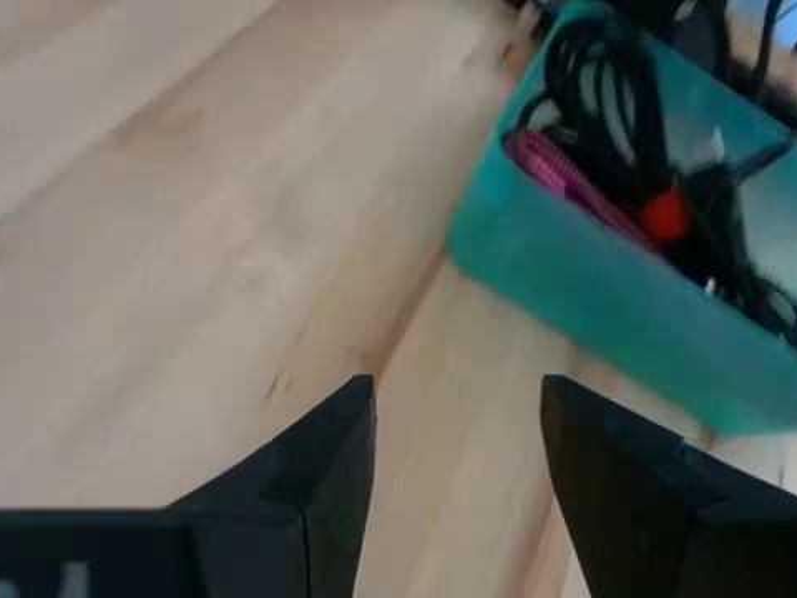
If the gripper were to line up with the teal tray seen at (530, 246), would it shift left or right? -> Right, that's it.
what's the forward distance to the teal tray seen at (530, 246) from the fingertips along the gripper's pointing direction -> Around 0.101 m to go.
